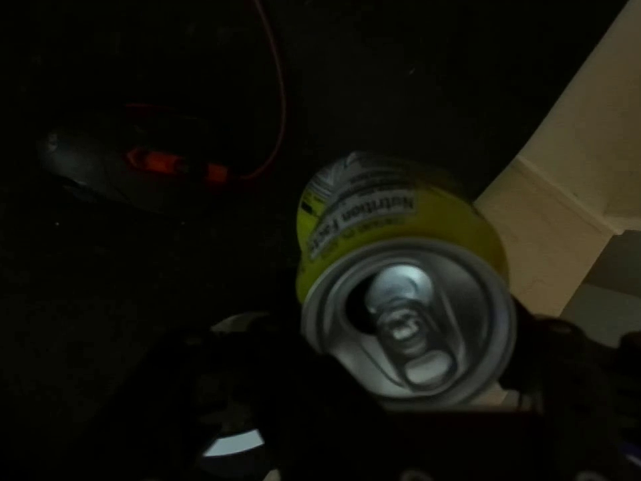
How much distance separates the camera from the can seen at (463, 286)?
Approx. 12.9 centimetres.

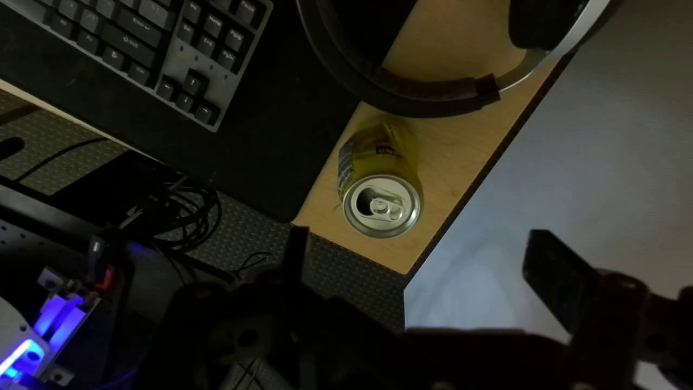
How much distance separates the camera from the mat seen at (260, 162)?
Approx. 40.4 centimetres.

